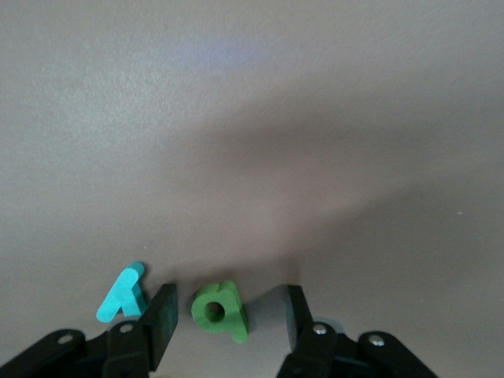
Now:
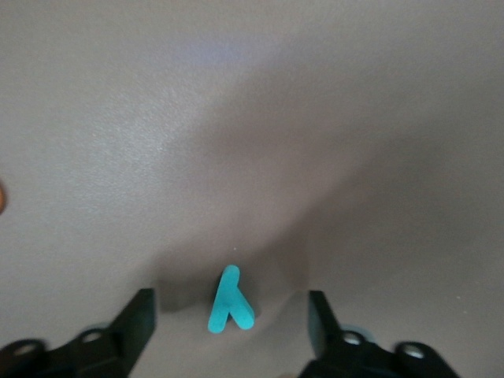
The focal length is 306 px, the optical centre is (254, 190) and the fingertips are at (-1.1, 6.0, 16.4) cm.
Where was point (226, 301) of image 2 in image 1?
[120, 295]
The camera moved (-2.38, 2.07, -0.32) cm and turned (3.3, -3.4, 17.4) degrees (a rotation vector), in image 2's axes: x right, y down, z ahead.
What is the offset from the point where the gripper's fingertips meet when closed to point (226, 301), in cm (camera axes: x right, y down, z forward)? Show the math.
In image 1: (120, 295)
Lens distortion: small
With the camera's turn undone = (120, 295) rotated by (-3.3, 3.4, -17.4) degrees = (178, 346)
Disparity in x = 178 - 226 = -48 px
Pixels from centre = 178 - 254 = -76 px
Depth = (focal length * move right - pixels from centre * move ahead) / disparity = (306 * (-2.38) - (-76) * (-0.32)) / (-48) = (-728.28 - 24.32) / (-48) = -752.6 / (-48) = 15.7 cm
Right of the camera = (x - centre x) * depth / focal length = (226 - 254) * 15.7 / 306 = -1.4 cm
Down from the camera = (y - centre y) * depth / focal length = (301 - 190) * 15.7 / 306 = 5.7 cm
Offset = (right, down, depth) - fingertips = (-1.4, 5.7, 15.7) - (-1.1, 6.0, 16.4) = (-0.3, -0.3, -0.7) cm
Between the fingers? yes
